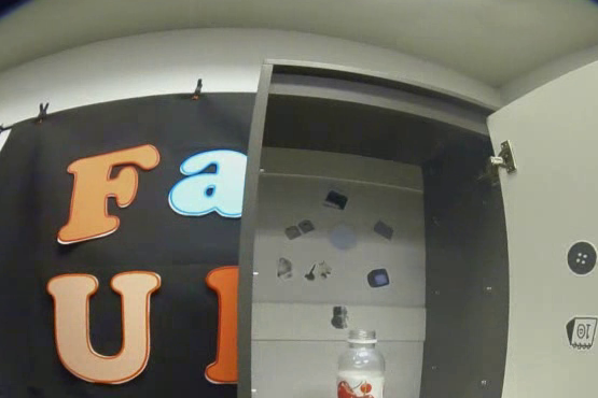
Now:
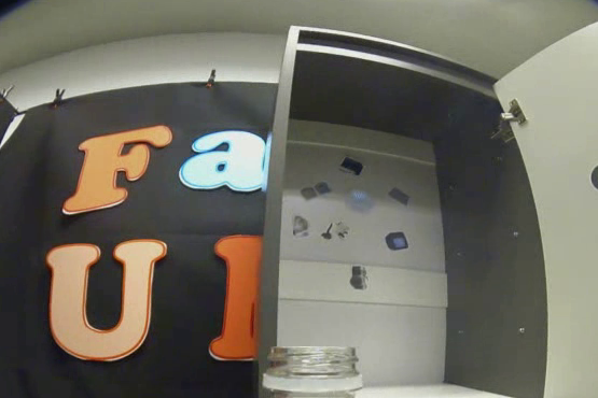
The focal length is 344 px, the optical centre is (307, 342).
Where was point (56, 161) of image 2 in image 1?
[47, 181]
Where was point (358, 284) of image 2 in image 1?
[338, 324]
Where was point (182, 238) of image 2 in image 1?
[175, 268]
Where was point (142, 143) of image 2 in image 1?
[130, 165]
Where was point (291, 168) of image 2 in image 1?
[267, 209]
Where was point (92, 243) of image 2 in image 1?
[89, 274]
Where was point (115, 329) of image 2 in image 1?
[118, 356]
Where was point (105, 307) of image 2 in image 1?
[106, 334]
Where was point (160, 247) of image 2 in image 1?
[154, 280]
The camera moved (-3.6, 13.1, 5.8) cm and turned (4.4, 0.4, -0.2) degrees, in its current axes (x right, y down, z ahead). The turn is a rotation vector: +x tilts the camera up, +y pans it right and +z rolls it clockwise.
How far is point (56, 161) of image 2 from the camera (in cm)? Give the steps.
Match in image 1: (47, 181)
Lens distortion: too large to triangulate
Estimated depth: about 67.0 cm
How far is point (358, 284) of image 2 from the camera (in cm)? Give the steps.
Match in image 1: (338, 324)
Lens distortion: too large to triangulate
Estimated depth: about 61.4 cm
